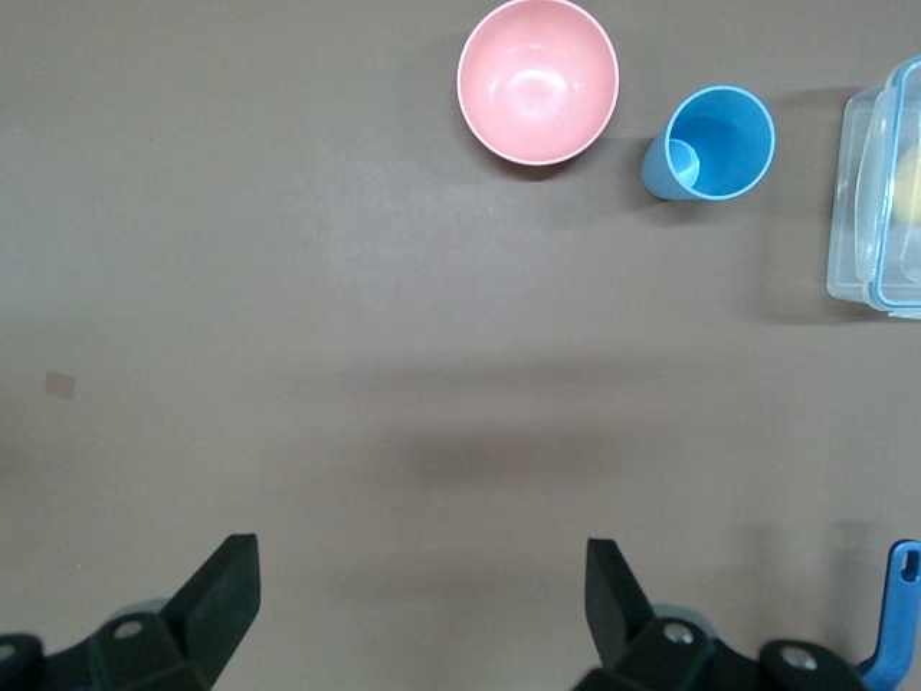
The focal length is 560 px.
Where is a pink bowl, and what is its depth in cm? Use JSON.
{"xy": [538, 79], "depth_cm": 50.2}
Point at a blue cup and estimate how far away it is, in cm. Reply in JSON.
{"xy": [711, 154], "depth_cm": 49.5}
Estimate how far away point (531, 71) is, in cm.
50.0
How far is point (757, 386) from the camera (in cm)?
54.9
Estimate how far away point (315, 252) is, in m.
0.538
